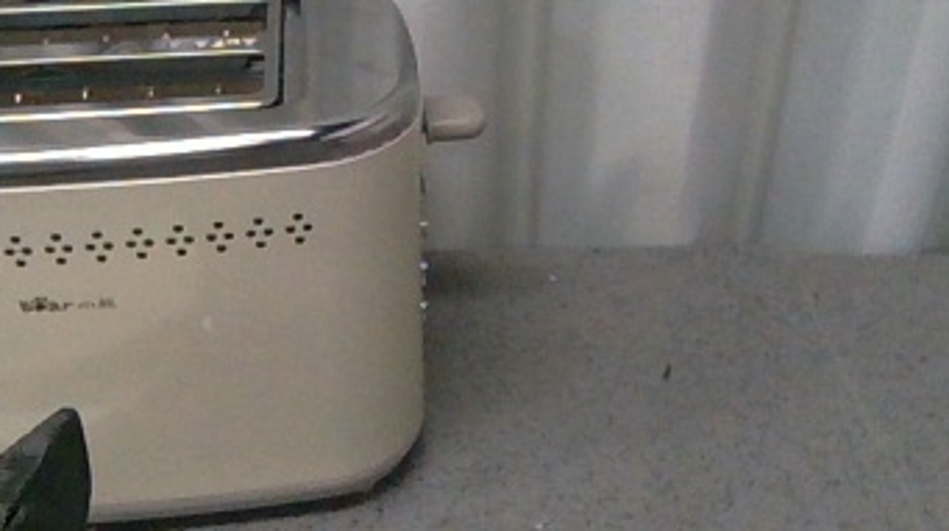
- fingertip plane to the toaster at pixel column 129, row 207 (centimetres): 23.5
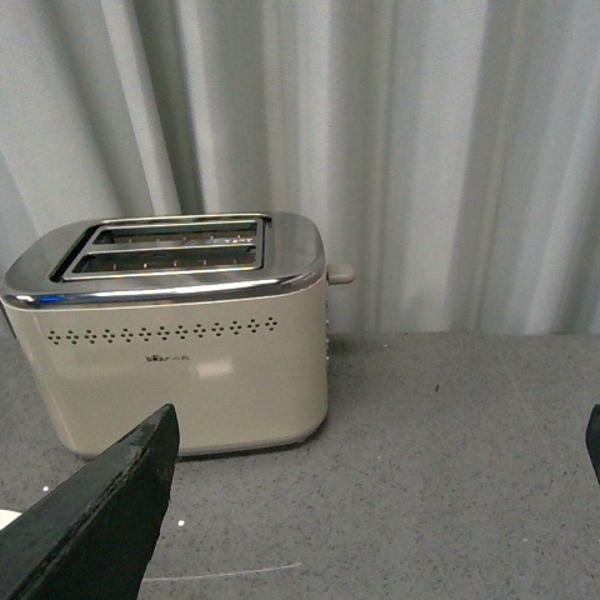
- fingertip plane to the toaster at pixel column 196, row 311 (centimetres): 23.5
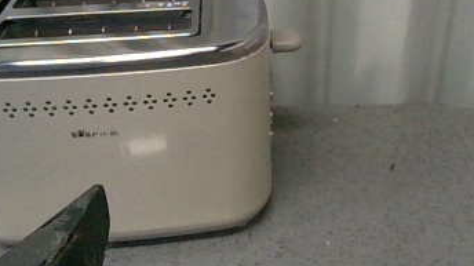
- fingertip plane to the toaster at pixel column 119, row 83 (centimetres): 23.4
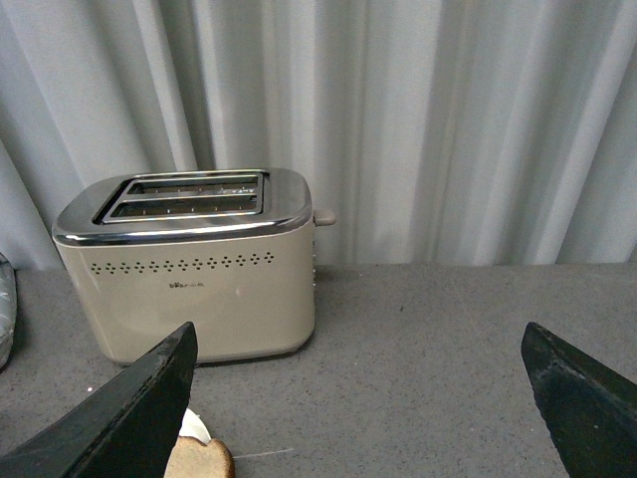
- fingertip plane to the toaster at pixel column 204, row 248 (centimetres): 23.4
